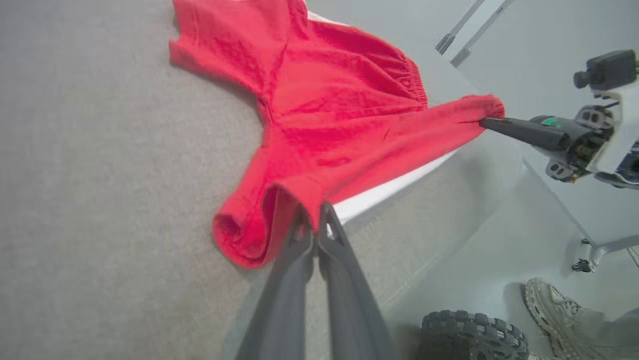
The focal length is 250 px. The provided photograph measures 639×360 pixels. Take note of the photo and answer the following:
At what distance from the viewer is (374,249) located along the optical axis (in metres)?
0.215

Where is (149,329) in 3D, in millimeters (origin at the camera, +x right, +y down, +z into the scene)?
(-86, 80, 124)

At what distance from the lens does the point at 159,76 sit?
0.196 m

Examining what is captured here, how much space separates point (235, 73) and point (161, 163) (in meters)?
0.094

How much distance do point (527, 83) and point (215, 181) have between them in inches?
61.14

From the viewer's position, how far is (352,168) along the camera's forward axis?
17.3cm

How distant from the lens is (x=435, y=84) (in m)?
0.444

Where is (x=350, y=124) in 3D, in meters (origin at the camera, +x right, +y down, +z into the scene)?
(0.030, -0.044, 0.221)

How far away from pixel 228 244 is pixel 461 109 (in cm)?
26.0

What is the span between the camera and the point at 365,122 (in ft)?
0.749

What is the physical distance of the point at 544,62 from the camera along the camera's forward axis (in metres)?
1.095

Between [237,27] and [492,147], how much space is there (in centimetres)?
44.5

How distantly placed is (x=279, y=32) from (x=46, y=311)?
25.5 centimetres

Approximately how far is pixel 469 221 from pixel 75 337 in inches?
14.50

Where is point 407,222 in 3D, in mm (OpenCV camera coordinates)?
(91, 49, 248)

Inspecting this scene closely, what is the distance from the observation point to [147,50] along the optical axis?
0.206m

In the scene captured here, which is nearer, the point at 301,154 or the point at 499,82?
the point at 301,154

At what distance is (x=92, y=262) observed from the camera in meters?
0.124

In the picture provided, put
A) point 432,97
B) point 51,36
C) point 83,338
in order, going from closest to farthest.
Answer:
point 83,338 → point 51,36 → point 432,97

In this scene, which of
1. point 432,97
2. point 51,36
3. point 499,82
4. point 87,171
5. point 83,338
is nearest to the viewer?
point 83,338

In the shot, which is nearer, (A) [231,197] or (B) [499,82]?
(A) [231,197]

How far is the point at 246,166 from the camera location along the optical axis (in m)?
0.188

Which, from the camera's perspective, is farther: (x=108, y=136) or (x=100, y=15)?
(x=100, y=15)
